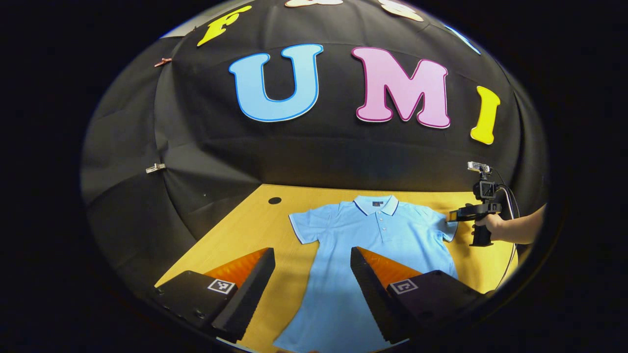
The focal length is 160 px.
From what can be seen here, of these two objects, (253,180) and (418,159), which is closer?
(418,159)

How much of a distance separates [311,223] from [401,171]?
0.387 m

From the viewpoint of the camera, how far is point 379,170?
55.1 centimetres

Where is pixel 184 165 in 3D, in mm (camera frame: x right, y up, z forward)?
(-584, 69, 514)

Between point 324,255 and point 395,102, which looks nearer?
point 324,255

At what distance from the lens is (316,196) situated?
2.030 feet

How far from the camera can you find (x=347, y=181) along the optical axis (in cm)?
61.4

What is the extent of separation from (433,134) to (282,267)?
25.08 inches

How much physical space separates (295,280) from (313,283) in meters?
0.041

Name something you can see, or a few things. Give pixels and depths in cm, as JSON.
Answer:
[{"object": "light blue polo shirt", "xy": [373, 245], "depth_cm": 35.6}]

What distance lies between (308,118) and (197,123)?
19.60 inches

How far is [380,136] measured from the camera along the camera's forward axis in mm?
463

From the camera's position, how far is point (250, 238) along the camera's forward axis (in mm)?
401

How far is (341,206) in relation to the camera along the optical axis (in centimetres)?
55.6

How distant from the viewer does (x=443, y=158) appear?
1.494 ft

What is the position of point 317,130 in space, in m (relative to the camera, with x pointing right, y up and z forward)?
(0.000, 0.180, 0.487)

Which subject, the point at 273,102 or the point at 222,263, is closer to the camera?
the point at 222,263

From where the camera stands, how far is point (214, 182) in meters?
0.619
